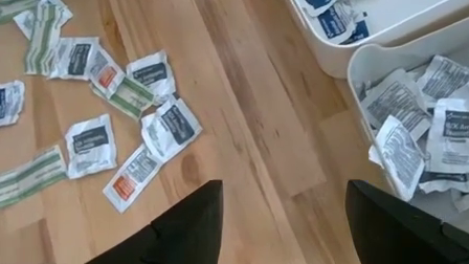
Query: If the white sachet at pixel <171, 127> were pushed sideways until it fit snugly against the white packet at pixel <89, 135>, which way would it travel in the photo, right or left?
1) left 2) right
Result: 1
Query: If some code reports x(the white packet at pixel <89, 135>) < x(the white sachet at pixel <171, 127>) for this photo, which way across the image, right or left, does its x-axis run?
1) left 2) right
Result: 2
